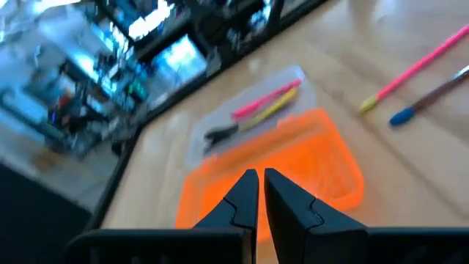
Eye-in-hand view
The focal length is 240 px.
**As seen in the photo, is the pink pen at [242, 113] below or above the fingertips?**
above

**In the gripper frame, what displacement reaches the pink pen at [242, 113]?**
left by 0.1 centimetres; down by 5.8 centimetres; forward by 33.3 centimetres

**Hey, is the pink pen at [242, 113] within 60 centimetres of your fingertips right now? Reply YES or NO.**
YES

